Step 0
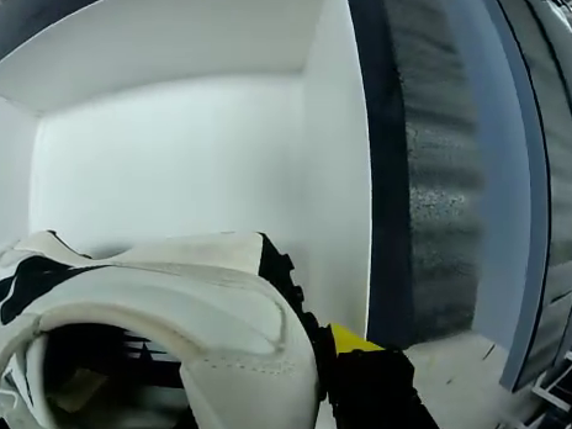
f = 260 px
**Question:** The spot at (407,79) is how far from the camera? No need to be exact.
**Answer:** 26 cm

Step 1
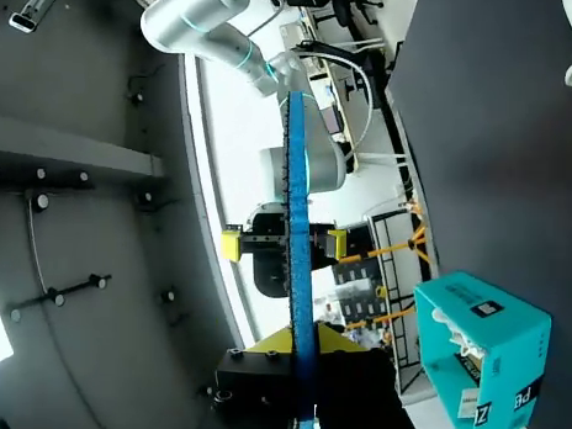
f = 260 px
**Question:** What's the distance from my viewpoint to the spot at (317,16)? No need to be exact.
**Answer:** 296 cm

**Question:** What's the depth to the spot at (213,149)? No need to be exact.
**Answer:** 343 cm

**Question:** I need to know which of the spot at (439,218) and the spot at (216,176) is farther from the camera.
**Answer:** the spot at (216,176)

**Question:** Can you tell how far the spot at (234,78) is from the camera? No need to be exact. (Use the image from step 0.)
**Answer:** 25 cm

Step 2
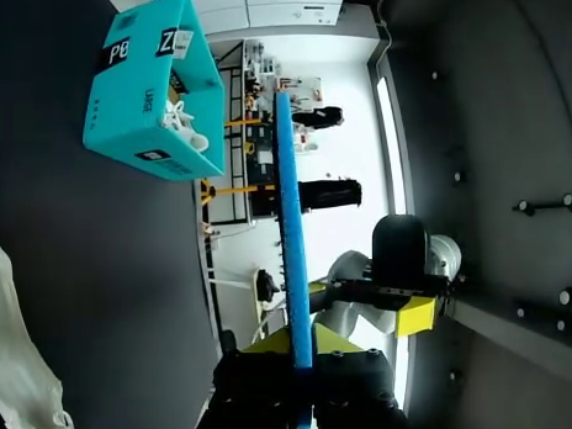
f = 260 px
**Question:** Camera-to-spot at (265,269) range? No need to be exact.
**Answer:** 313 cm

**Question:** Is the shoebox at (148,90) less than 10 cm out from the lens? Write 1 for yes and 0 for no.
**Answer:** 0

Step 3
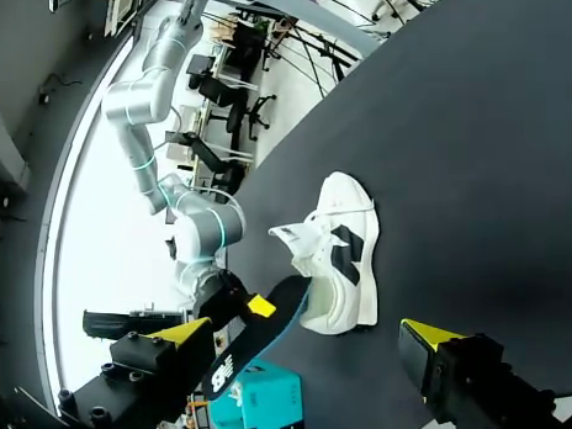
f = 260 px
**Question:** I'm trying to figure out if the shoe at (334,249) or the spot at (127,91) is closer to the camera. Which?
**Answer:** the shoe at (334,249)

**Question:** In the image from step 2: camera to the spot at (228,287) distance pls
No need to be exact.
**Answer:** 307 cm

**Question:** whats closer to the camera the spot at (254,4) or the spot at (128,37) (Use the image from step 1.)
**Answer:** the spot at (128,37)

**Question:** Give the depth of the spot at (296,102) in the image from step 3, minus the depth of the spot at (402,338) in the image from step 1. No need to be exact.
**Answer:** -48 cm

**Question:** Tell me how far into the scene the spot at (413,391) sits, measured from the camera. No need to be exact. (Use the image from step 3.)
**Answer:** 29 cm

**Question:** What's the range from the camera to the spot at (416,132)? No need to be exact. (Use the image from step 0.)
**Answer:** 27 cm

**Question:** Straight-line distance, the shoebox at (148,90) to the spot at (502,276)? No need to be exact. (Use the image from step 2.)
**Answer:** 311 cm

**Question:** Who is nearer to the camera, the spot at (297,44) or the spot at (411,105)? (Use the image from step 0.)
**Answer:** the spot at (297,44)

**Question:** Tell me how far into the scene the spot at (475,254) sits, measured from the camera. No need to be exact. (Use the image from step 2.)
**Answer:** 249 cm

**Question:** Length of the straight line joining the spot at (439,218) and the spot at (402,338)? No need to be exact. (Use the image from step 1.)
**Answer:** 307 cm

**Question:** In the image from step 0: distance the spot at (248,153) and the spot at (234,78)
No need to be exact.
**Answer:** 9 cm

